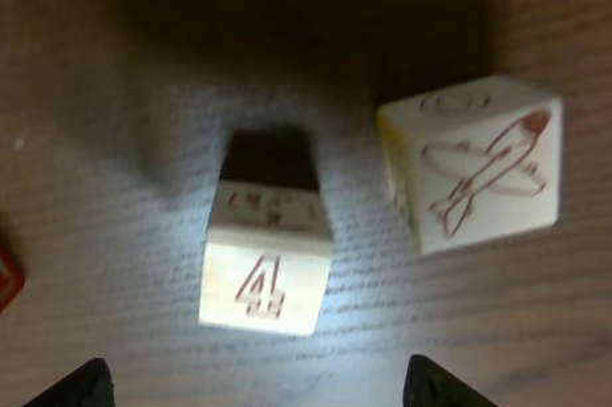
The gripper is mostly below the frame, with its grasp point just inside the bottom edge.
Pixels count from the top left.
<question>Does the block at (471, 134) lie closer than 0.04m to the tips of the claw? (Y/N)</question>
<answer>N.</answer>
